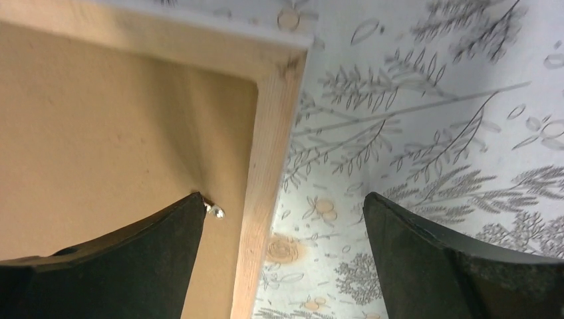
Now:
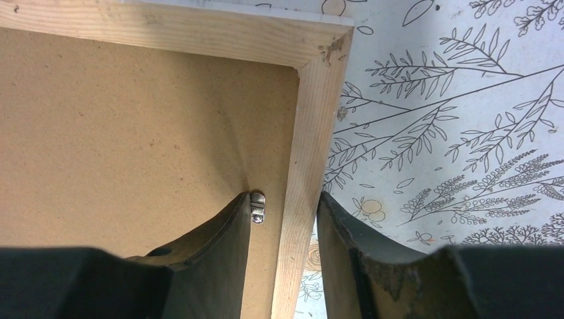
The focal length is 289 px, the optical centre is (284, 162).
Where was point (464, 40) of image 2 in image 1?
[406, 62]
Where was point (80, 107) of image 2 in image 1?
[50, 93]
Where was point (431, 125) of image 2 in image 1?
[378, 136]
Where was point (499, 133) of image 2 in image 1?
[438, 148]
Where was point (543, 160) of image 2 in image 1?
[476, 175]
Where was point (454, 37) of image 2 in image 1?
[397, 58]
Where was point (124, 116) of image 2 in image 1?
[92, 105]
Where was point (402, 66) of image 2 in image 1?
[351, 79]
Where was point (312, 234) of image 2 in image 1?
[270, 230]
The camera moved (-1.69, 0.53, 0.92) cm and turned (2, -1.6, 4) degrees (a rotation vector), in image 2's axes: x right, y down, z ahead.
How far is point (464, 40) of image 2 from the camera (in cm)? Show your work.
Same point in image 1: (406, 62)
Lens distortion: small
Corrected for the turn = (406, 62) rotated by (-2, 1.6, -4) degrees = (407, 64)
Shift in x = 407 - 464 = -57 px
Pixels from centre = 407 - 284 = 123 px
Depth = (focal length * move right - pixels from centre * move ahead) / shift = (289 * (-1.69) - 123 * 0.92) / (-57) = (-488.41 - 113.16) / (-57) = -601.57 / (-57) = 10.6 cm
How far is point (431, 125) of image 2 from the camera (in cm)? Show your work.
Same point in image 1: (378, 136)
Lens distortion: small
Corrected for the turn = (378, 136) rotated by (-2, 1.6, -4) degrees = (385, 139)
Shift in x = 385 - 431 = -46 px
Pixels from centre = 385 - 284 = 101 px
Depth = (focal length * move right - pixels from centre * move ahead) / shift = (289 * (-1.69) - 101 * 0.92) / (-46) = (-488.41 - 92.92) / (-46) = -581.33 / (-46) = 12.6 cm
